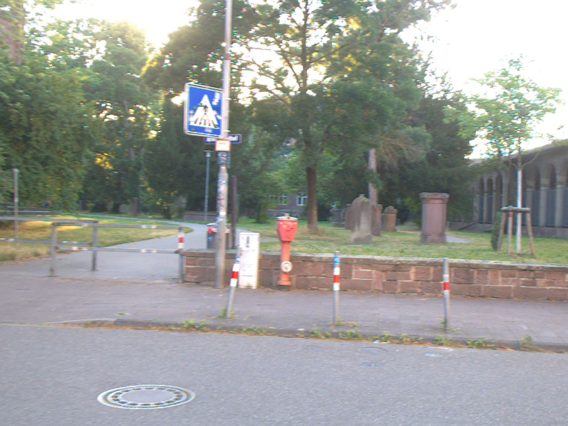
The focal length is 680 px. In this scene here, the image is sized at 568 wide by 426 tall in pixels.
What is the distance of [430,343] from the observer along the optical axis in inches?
341

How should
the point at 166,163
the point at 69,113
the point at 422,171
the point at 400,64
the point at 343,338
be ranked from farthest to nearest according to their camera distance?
the point at 166,163
the point at 422,171
the point at 400,64
the point at 69,113
the point at 343,338

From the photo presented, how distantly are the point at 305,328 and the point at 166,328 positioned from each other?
1832 mm

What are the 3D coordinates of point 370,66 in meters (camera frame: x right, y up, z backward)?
(3.59, 5.78, -28.12)

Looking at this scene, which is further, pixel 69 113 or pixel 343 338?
pixel 69 113

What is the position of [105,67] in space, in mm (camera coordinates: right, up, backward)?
(-18430, 14369, -71883)

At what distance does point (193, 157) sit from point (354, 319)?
44371 millimetres

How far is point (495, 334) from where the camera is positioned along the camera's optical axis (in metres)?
9.01

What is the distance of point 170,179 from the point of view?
53.8 m

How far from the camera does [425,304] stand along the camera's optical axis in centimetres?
1119

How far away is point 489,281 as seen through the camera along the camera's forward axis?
38.8ft

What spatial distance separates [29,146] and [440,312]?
61.7 ft

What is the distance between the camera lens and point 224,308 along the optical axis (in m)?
9.61

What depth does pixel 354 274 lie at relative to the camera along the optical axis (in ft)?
39.9

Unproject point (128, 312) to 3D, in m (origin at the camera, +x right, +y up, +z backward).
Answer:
(-2.26, -1.37, -10.09)

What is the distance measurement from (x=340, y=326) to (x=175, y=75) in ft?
67.6

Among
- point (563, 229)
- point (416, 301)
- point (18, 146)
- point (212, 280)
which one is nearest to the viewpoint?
point (416, 301)

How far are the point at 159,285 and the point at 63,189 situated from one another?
14.3 m

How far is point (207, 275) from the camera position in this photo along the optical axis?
12476 millimetres

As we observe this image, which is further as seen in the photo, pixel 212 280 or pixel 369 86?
pixel 369 86

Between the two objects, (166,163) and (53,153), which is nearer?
(53,153)

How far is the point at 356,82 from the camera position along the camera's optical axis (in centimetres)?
2766

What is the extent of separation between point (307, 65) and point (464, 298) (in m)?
22.1
